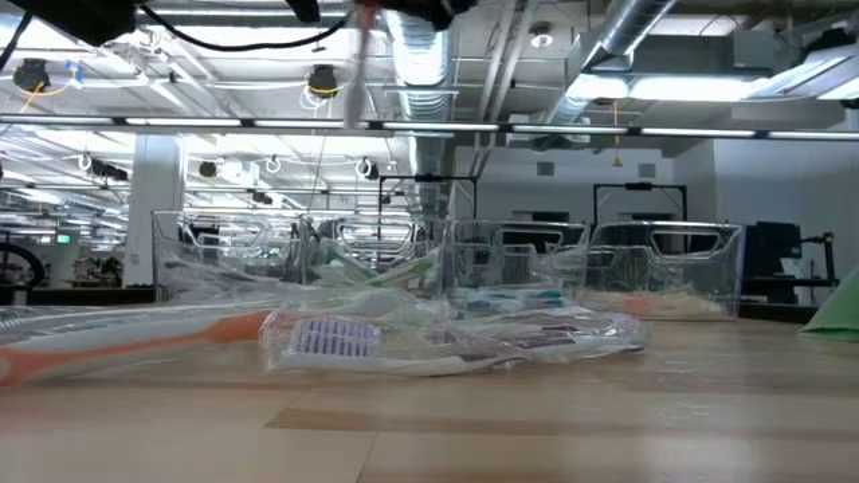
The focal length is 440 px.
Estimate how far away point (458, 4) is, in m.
0.365
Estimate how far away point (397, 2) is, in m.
0.317
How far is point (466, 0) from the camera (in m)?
0.327
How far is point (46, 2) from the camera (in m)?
0.318
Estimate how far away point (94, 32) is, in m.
0.354
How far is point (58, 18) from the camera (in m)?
0.333
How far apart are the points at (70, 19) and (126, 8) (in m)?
0.048
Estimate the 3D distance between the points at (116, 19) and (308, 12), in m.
0.146
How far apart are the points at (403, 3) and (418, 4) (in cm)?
1.1
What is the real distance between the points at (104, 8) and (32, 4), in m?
0.057
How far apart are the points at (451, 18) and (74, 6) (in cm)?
28.9
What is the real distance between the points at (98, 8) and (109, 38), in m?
0.049
